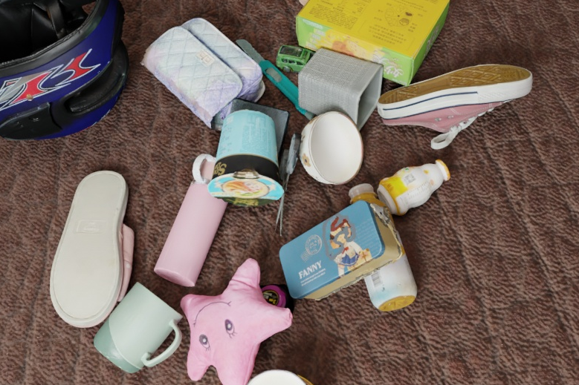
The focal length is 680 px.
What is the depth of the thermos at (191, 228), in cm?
103.7
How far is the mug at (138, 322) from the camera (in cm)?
96.2
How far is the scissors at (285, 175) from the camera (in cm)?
103.9
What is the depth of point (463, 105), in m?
1.035
